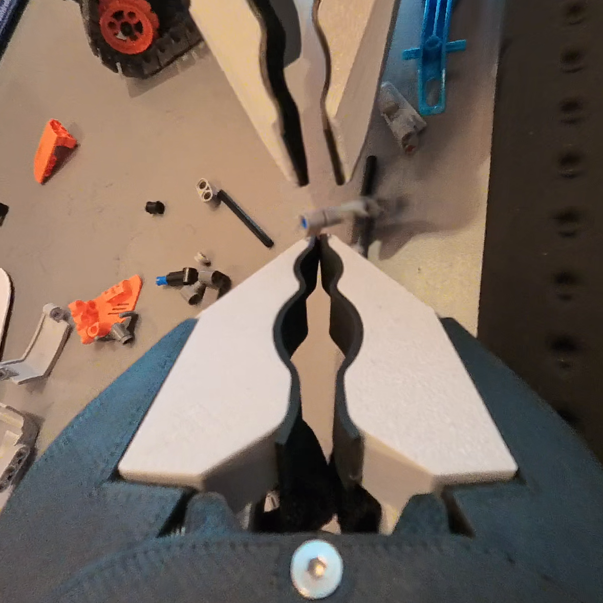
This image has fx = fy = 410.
Give the depth of the spot at (488, 389) relative to the camera. Reply in plain English.
Answer: It's about 7.7 centimeters away.
the depth at the spot at (346, 292)? Reply in plain English.
Answer: 10.3 centimeters from the camera.
in the picture how much farther away the spot at (201, 71) is than the spot at (382, 31)
Reply in plain English.
Answer: That's about 14.3 centimeters.
Going by depth from the camera, is the spot at (131, 69) the nearer one relative to the spot at (528, 227)?
Answer: no
The spot at (201, 71) from the spot at (346, 292), distance? Reply in plain English.
Answer: 22.4 centimeters
In the actual world, the spot at (488, 389) is how far from the spot at (528, 227)? Reply in plain English.
Answer: 8.6 centimeters or so.
The spot at (430, 401) is how far from the camera? Reply in plain English.
Answer: Looks like 7.5 centimeters.
